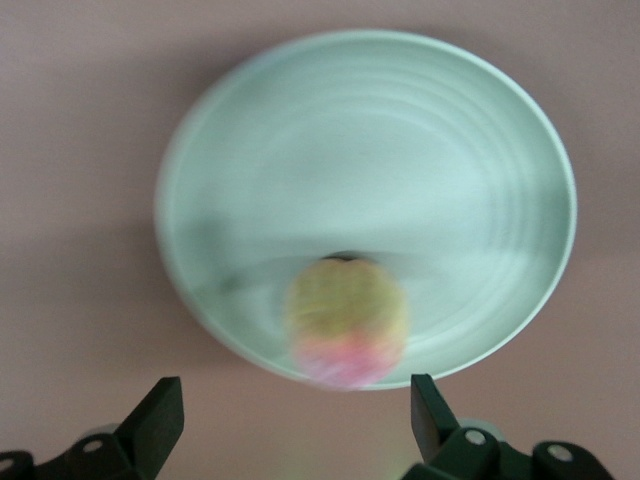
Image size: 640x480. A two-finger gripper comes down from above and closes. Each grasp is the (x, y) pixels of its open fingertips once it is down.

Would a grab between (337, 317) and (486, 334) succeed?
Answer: No

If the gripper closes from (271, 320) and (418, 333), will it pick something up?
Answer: Yes

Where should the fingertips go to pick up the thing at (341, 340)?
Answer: [[271, 313], [418, 332]]

